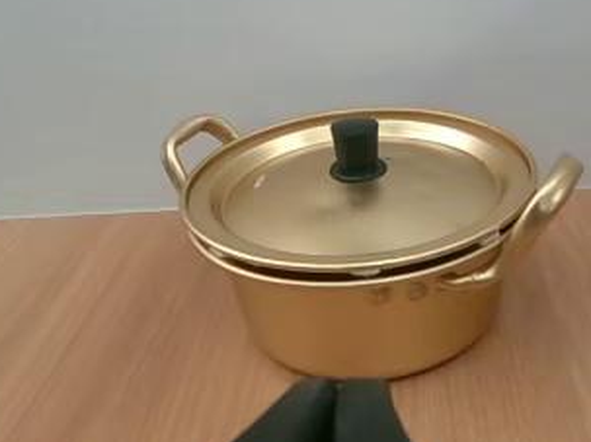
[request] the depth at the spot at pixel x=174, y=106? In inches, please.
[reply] 19.4 inches or so.
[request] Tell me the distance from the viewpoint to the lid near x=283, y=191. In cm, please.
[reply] Its depth is about 36.6 centimeters.
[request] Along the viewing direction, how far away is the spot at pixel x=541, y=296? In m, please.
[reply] Close to 0.381 meters.
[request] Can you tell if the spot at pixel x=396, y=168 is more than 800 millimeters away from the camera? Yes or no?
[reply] No.
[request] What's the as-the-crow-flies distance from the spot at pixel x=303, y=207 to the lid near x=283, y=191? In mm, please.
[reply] Estimated: 22 millimeters.
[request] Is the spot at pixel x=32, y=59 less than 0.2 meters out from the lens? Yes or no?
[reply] No.
